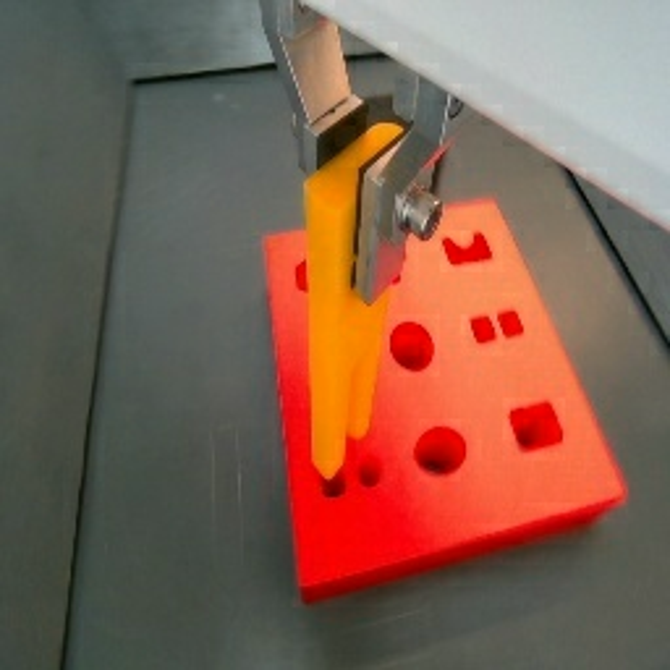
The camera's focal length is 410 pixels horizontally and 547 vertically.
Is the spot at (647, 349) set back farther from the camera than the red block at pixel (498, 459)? yep
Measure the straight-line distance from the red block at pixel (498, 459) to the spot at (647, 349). approx. 21.8 centimetres
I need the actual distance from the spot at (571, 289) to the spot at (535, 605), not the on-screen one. approx. 24.4 centimetres
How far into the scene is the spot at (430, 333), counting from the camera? approx. 33.3 centimetres
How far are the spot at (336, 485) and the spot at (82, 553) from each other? approx. 19.4 centimetres
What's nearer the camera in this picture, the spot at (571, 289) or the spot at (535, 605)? the spot at (535, 605)
